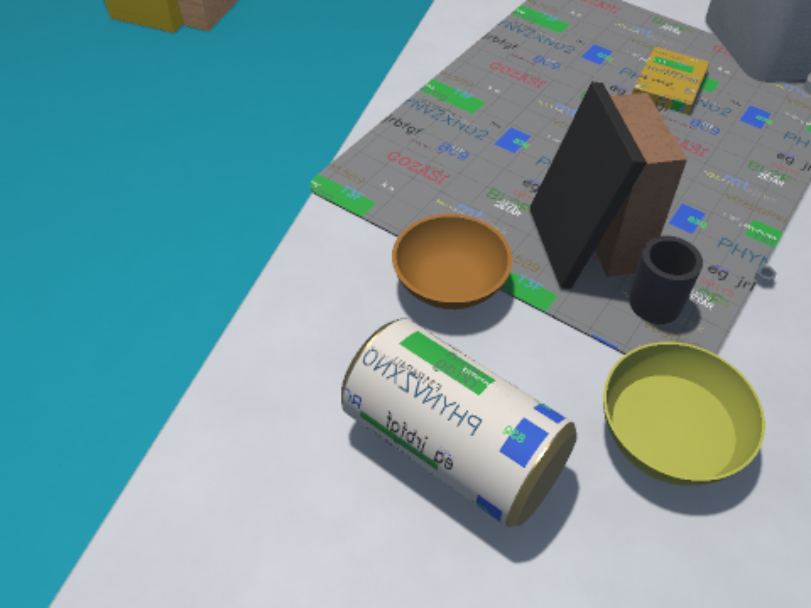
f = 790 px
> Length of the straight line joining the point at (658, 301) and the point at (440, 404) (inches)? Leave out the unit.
7
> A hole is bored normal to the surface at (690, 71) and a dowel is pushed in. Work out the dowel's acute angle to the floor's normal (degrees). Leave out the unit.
0
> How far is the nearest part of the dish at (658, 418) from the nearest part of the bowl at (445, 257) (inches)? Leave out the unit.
4
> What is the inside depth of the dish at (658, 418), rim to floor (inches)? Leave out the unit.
1
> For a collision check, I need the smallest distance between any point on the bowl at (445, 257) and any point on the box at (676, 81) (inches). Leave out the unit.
9
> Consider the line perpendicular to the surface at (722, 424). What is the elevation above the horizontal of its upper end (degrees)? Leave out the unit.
89
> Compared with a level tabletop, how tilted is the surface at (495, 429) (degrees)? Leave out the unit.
16
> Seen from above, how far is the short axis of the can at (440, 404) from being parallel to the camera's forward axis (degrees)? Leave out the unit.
39
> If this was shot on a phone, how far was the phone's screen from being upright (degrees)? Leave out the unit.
51
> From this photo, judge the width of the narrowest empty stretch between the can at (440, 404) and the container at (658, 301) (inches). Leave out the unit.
5
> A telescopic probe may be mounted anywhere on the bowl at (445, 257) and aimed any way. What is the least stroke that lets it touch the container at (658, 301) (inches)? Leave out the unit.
3
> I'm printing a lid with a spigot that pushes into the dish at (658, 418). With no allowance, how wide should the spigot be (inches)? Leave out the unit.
4
